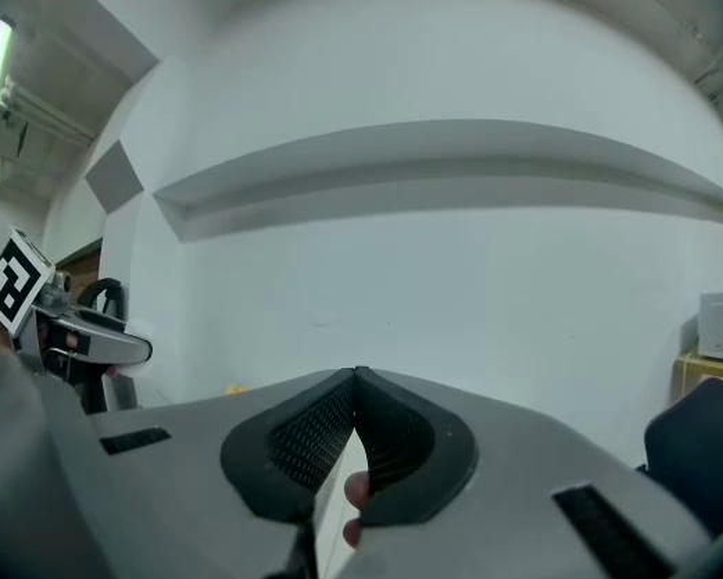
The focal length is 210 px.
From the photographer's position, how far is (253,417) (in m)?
0.065

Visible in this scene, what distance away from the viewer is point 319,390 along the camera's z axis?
0.291 feet

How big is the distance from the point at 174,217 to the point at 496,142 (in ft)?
3.506

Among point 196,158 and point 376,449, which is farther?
point 196,158

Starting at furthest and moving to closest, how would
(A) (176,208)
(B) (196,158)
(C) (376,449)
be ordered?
(A) (176,208), (B) (196,158), (C) (376,449)

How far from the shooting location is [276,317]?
0.563 m

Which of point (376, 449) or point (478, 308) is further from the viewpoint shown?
point (478, 308)

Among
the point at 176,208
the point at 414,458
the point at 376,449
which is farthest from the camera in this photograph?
the point at 176,208

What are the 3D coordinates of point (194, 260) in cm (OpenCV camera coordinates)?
(-59.1, -9.2, 62.2)

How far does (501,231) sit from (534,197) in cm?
15.9

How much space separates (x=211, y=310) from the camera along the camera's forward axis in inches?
23.71

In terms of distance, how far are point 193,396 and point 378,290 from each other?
770 mm

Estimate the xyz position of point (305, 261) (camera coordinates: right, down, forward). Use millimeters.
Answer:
(-150, -74, 553)

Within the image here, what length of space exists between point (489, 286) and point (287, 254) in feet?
1.758

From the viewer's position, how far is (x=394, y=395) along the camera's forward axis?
0.084 metres

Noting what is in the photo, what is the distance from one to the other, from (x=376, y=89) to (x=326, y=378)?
0.585 meters

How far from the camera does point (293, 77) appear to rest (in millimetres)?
411

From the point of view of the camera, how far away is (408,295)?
0.510 m

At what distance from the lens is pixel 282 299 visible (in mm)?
561

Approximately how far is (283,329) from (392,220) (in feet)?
1.361

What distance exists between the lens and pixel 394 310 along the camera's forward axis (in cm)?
51.4

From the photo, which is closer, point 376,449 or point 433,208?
point 376,449

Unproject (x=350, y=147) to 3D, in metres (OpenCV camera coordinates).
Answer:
(-0.025, -0.343, 0.443)
